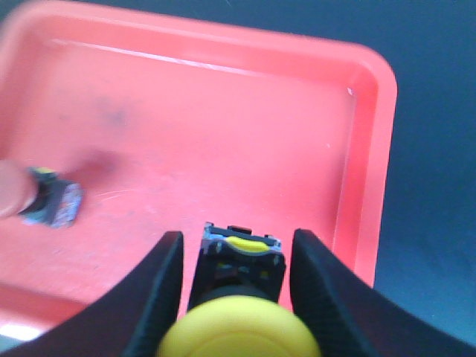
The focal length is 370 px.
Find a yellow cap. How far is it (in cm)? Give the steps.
Location: (230, 326)
Edges: (172, 326), (305, 326)
Span in the image = 305 − 172 = 133 px
Physical span ≈ 2.8 cm
Distance from the camera = focal length × physical span / span in the image = 370 × 2.8 / 133 = 7.8 cm
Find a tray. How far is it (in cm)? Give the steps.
Location: (187, 123)
Edges: (49, 166), (386, 166)
Span in the image = 386 − 49 = 337 px
Physical span ≈ 26.9 cm
Distance from the camera = focal length × physical span / span in the image = 370 × 26.9 / 337 = 29.5 cm
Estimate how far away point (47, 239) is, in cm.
29.6
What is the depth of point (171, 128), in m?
0.316
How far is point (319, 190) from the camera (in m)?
0.298
